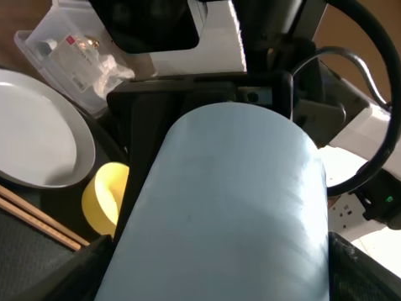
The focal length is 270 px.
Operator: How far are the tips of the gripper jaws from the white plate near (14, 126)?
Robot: ~15 inches
